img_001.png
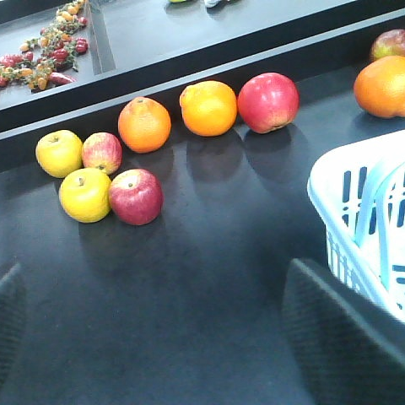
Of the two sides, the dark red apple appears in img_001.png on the right.
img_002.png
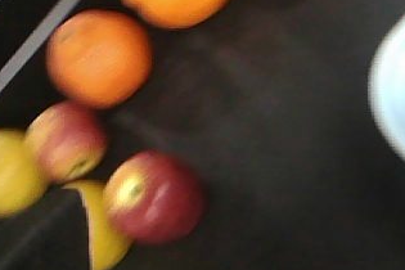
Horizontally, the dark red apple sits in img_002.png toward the left.
